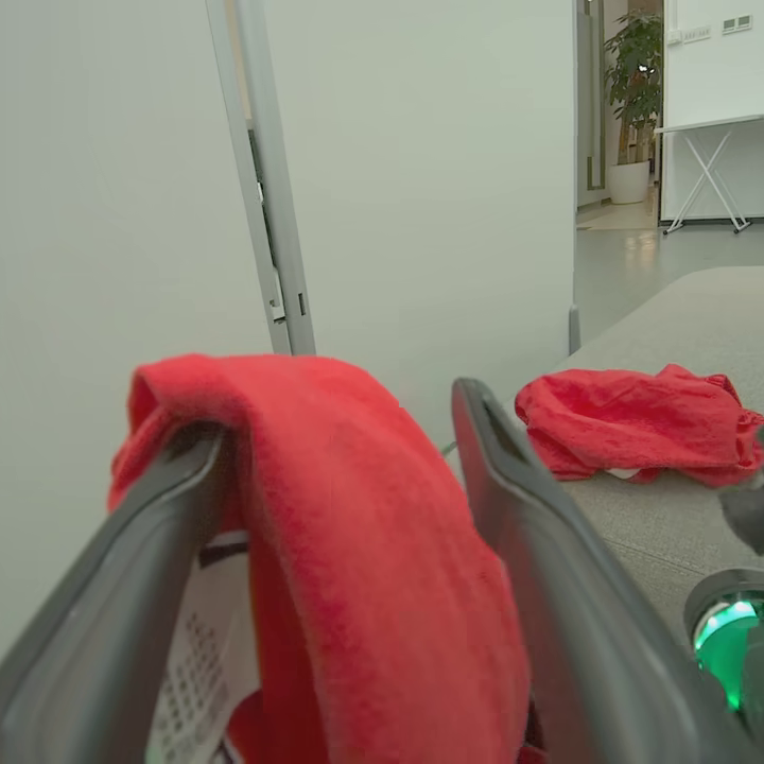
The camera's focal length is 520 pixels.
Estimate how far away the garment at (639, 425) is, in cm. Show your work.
True size ≈ 10.1 cm
Edges: (637, 481), (642, 373)
Size in the image = √((642 - 637)² + (481 - 373)²) = 108 px
Distance from the camera = focal length × true size / size in the image = 520 × 10.1 / 108 = 48.6 cm
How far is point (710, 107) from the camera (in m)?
3.209
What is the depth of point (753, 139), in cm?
315.2
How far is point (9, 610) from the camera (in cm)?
58.1
